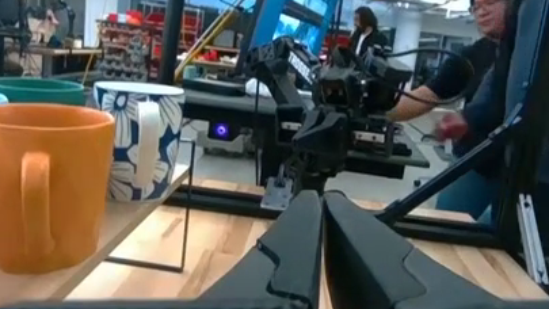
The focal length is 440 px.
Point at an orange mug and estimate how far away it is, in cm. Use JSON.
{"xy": [38, 142], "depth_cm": 24.9}
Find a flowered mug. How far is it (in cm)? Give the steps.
Location: (144, 103)
Opposite edges: (138, 83), (138, 201)
Size in pixels = 201 − 83 = 118 px
Physical size ≈ 10.8 cm
Depth = focal length × physical size / size in pixels = 440 × 10.8 / 118 = 40.3 cm
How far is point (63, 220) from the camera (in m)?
0.27
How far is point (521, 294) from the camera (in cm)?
52.5
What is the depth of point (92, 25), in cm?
429.2
